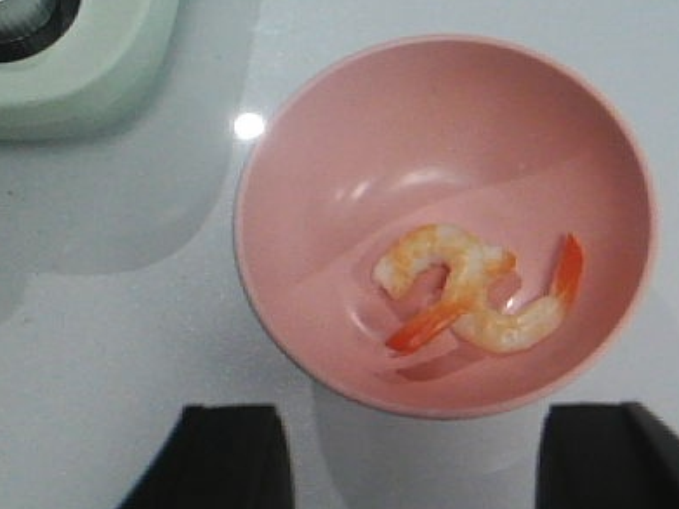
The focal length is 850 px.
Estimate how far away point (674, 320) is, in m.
0.313
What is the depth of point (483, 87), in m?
0.306
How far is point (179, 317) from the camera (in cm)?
32.5
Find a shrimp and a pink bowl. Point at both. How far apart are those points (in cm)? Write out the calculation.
Shrimp: pixel (501, 332), depth ≈ 29.6 cm
Pink bowl: pixel (471, 132), depth ≈ 31.8 cm
Difference across the image ≈ 7.2 cm
Depth difference = 31.8 − 29.6 = 2.2 cm
Total distance = √(difference across the image² + depth difference²) = √(7.2² + 2.2²) = 7.5 cm
